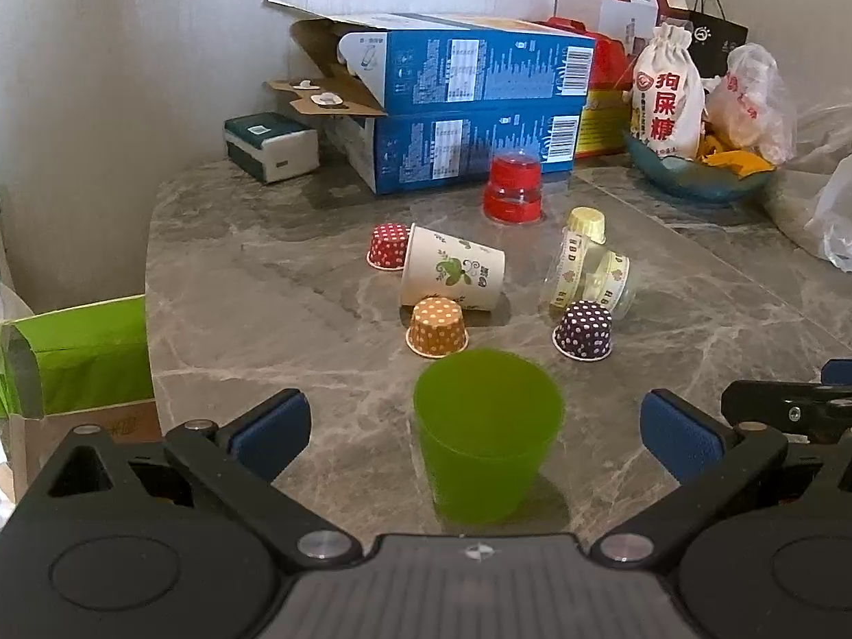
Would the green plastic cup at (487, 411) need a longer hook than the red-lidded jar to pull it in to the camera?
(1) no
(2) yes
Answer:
(1) no
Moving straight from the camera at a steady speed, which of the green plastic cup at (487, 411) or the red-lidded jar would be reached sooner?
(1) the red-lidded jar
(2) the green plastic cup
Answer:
(2) the green plastic cup
